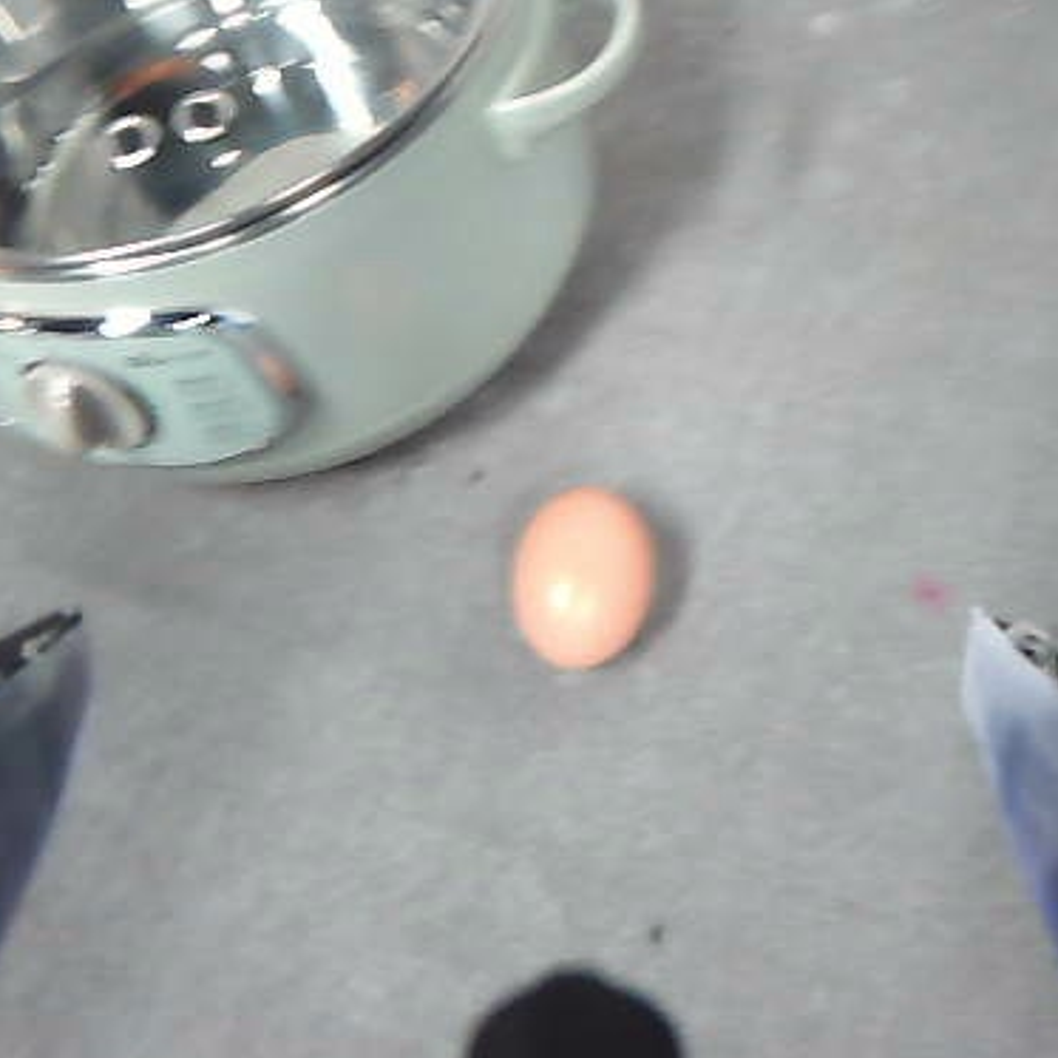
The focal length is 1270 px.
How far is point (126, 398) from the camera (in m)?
0.386
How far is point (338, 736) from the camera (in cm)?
41.2
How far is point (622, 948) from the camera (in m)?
0.361
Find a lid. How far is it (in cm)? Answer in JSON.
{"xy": [154, 32], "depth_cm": 49.7}
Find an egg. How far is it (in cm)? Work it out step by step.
Position in the image: (582, 571)
Endpoints: (582, 489), (582, 667)
Size in the image = 667 − 489 = 178 px
Actual size ≈ 5.5 cm
Depth = focal length × actual size / size in the image = 1270 × 5.5 / 178 = 39.2 cm
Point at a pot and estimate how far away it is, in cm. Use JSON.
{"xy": [205, 103], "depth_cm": 51.1}
